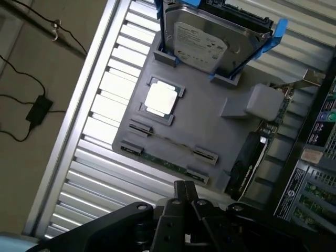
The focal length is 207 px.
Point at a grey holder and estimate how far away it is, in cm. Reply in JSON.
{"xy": [210, 115], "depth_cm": 32.7}
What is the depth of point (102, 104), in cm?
34.1
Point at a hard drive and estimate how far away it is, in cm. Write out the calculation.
Pixel: (210, 39)
Opposite edges: (163, 16), (256, 52)
Size in pixels = √((256 - 163)² + (52 - 16)²) = 100 px
True size ≈ 9.9 cm
Distance = focal length × true size / size in pixels = 207 × 9.9 / 100 = 20.5 cm
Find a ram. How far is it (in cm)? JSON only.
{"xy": [164, 159], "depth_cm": 33.3}
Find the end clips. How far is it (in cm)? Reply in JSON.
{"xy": [203, 155], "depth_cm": 31.3}
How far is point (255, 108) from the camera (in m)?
0.189
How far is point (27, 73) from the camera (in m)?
1.228
